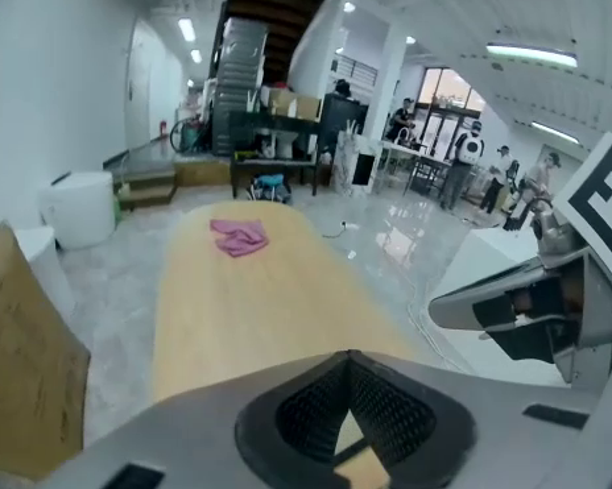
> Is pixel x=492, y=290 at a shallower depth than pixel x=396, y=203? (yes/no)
Yes
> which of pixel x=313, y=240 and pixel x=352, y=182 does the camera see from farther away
Pixel x=352, y=182
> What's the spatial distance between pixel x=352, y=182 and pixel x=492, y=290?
~2.59 m
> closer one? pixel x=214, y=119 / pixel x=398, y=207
Pixel x=214, y=119
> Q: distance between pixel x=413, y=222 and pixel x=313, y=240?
~2.02 m
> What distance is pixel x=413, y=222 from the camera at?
~2.21 m
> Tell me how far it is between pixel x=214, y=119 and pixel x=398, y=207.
~2.63 m
